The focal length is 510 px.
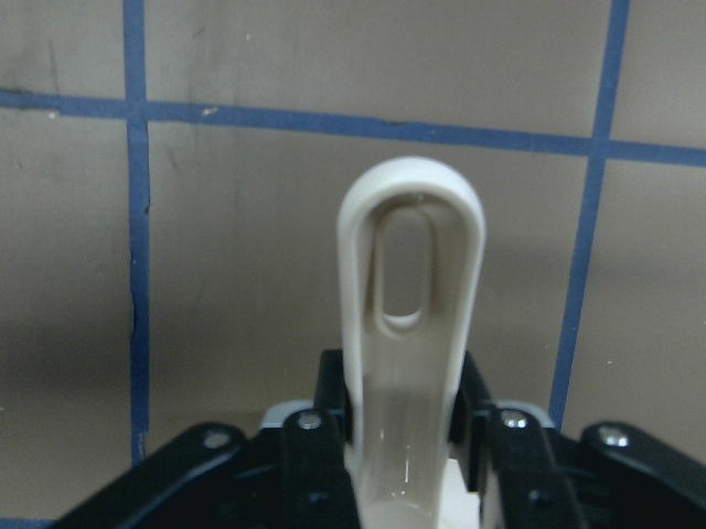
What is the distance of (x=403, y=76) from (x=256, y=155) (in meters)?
0.084

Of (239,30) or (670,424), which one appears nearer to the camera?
(239,30)

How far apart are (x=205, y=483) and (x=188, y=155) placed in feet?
0.645

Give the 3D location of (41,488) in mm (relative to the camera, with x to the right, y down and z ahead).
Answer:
(-173, 124, 278)

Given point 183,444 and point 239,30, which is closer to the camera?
point 183,444

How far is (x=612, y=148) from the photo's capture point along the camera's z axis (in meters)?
0.269

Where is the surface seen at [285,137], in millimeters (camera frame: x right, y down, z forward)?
(-37, -64, 257)

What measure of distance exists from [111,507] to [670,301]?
29.4cm

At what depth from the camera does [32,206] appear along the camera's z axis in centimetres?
25.6

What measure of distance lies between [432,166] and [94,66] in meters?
0.205

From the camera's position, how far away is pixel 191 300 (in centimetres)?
26.7

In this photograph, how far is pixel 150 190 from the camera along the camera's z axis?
257 mm

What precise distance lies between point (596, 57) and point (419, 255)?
0.136 meters

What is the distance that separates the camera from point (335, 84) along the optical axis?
0.841ft

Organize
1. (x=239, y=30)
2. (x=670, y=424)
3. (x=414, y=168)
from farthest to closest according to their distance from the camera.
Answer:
(x=670, y=424), (x=239, y=30), (x=414, y=168)

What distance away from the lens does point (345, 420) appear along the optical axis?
4.93 inches

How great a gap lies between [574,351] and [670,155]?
11.7 centimetres

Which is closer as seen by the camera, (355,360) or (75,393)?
(355,360)

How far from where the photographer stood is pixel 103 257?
261mm

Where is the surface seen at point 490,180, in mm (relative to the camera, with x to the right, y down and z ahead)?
(69, -44, 267)

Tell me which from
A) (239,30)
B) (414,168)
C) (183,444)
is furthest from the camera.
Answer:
(239,30)

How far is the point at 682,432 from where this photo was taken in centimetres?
29.7

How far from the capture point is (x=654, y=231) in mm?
277
